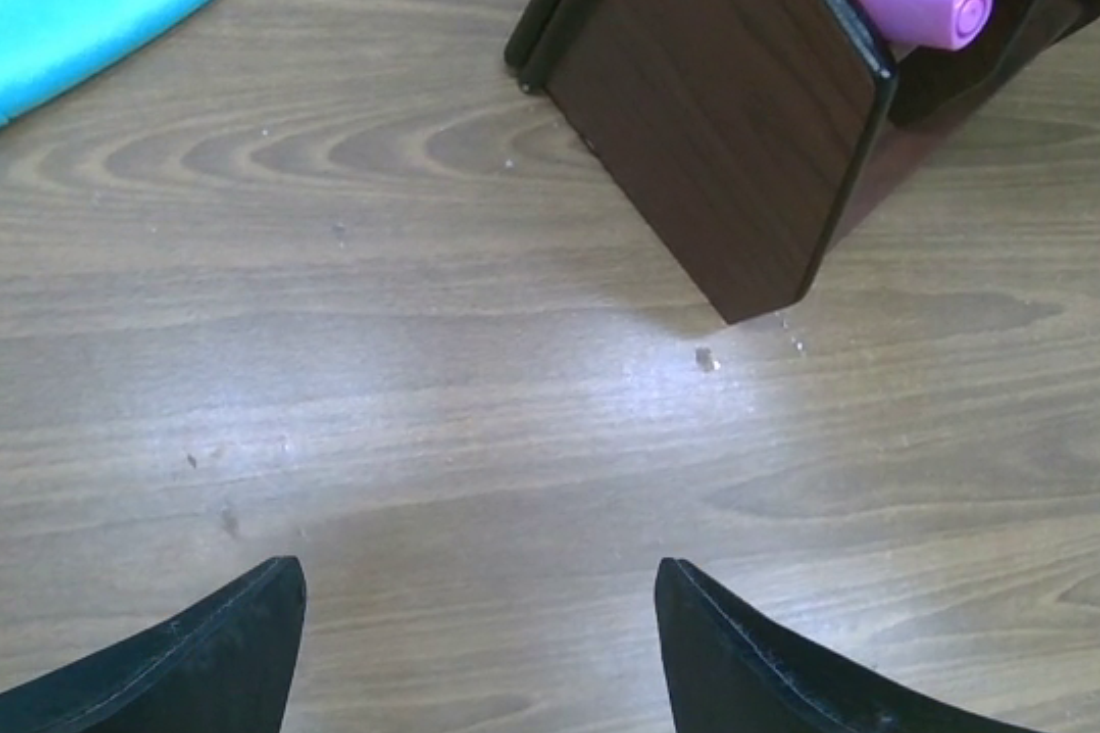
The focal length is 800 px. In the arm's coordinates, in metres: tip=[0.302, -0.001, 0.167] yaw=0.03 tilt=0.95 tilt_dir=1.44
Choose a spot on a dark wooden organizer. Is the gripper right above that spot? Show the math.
Dark wooden organizer: at (743, 103)
Where the gripper would land: (409, 548)
Offset right in the picture: about 0.088 m
Offset up in the picture: about 0.130 m
Picture right, in the arm's axes = (cos(yaw), sin(yaw)) = (cos(0.03), sin(0.03)) = (1.000, 0.030)
Picture up, in the arm's axes = (-sin(yaw), cos(yaw)) = (-0.030, 1.000)
Move = offset right * picture right + offset up * picture up = 0.088 * (1.000, 0.030) + 0.130 * (-0.030, 1.000) = (0.084, 0.133) m
Goal = tip + move = (0.302, -0.001) + (0.084, 0.133) = (0.386, 0.132) m
Distance to move = sqrt(0.084^2 + 0.133^2) = 0.157 m
Lined up (within 0.02 m)? 0.157 >= 0.02, so no
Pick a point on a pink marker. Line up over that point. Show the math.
Pink marker: at (917, 15)
Where the gripper would land: (409, 548)
Offset right in the picture: about 0.103 m
Offset up in the picture: about 0.124 m
Picture right, in the arm's axes = (cos(yaw), sin(yaw)) = (cos(0.03), sin(0.03)) = (1.000, 0.030)
Picture up, in the arm's axes = (-sin(yaw), cos(yaw)) = (-0.030, 1.000)
Move = offset right * picture right + offset up * picture up = 0.103 * (1.000, 0.030) + 0.124 * (-0.030, 1.000) = (0.099, 0.127) m
Goal = tip + move = (0.302, -0.001) + (0.099, 0.127) = (0.401, 0.126) m
Distance to move = sqrt(0.099^2 + 0.127^2) = 0.161 m
Lined up to begin with (within 0.02 m)? 0.161 >= 0.02, so no
